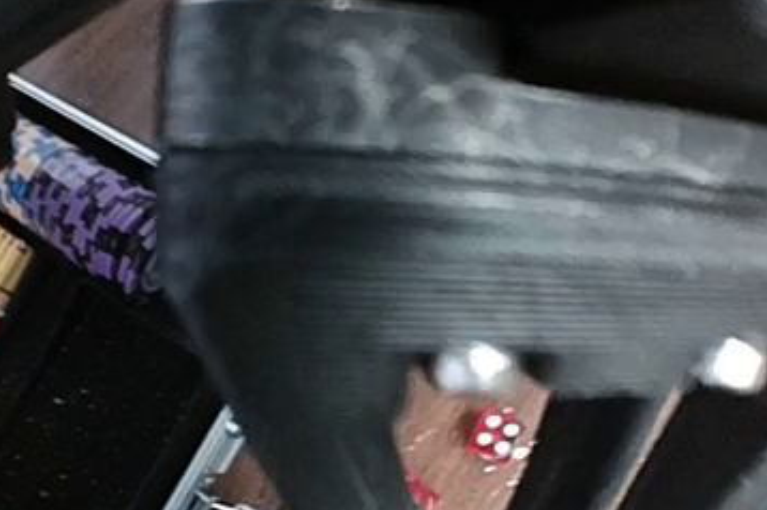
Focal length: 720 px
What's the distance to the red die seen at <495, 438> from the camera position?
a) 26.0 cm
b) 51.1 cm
a
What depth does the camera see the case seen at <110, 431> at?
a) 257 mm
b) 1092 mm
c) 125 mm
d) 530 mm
a
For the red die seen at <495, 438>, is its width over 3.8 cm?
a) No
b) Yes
a
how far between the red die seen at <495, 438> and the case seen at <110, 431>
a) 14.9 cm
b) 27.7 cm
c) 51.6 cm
a
